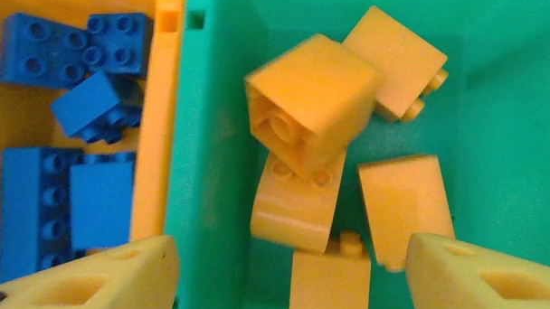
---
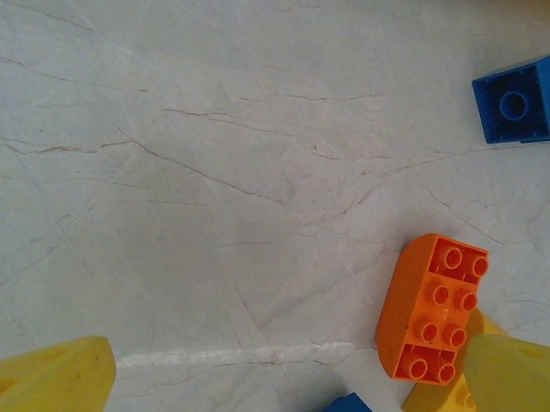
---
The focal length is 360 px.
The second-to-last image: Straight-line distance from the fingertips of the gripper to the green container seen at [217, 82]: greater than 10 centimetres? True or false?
false
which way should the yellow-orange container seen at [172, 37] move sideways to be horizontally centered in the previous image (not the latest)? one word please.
right
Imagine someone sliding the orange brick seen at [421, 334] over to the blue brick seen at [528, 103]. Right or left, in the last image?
right
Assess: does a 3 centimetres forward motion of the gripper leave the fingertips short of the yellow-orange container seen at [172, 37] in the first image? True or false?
true
